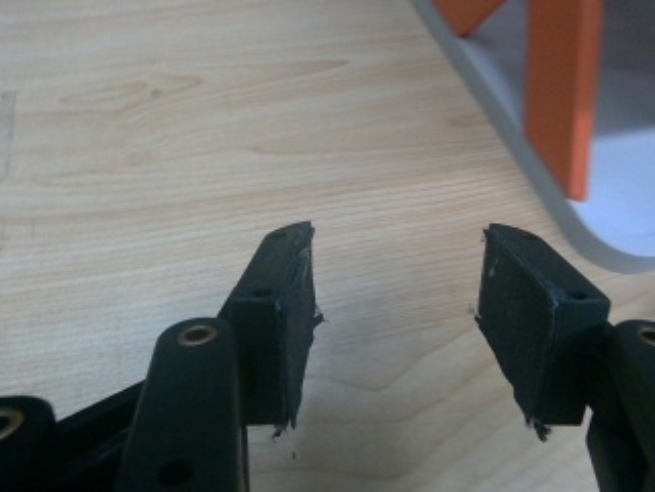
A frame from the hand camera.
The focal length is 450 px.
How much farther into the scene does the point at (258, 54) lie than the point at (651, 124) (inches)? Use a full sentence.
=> The front-to-back separation from the point at (651, 124) back to the point at (258, 54) is 1.4 in.
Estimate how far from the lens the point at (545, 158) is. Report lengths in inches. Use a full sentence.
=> Along the camera's viewing axis, the point at (545, 158) is 6.8 in out.
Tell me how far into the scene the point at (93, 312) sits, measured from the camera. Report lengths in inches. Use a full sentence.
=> The picture puts the point at (93, 312) at a depth of 6.0 in.
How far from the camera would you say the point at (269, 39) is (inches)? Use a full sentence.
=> Seen from the camera, the point at (269, 39) lies at a depth of 9.3 in.
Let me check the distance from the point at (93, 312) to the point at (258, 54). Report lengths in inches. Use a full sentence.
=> Going straight from the point at (93, 312) to the point at (258, 54) covers 5.8 in.
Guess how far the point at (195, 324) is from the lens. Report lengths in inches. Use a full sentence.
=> The point at (195, 324) is at a depth of 2.9 in.
